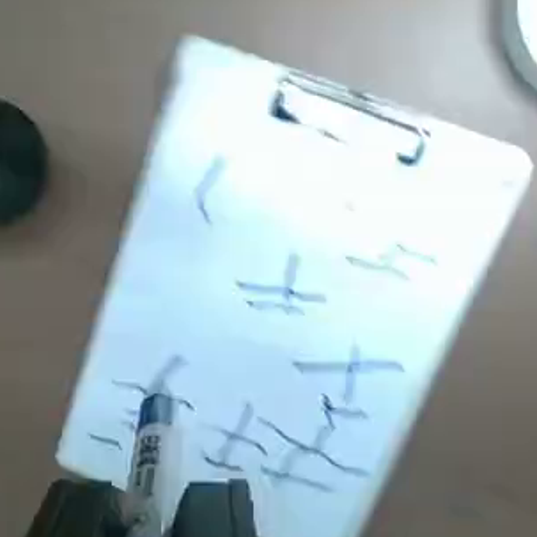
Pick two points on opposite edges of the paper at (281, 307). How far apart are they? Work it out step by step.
Physical span ≈ 22.4 cm
Edges: (119, 251), (441, 363)
Apparent span = sqrt((441 - 119)^2 + (363 - 251)^2) = 341 px
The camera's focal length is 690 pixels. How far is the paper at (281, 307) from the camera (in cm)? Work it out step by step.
Distance = focal length * physical span / apparent span = 690 * 22.4 / 341 = 45.3 cm
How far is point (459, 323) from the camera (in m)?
0.442
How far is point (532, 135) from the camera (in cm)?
40.9
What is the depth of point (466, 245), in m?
0.428
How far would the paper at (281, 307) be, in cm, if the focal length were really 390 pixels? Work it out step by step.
Distance = focal length * physical span / apparent span = 390 * 22.4 / 341 = 25.6 cm
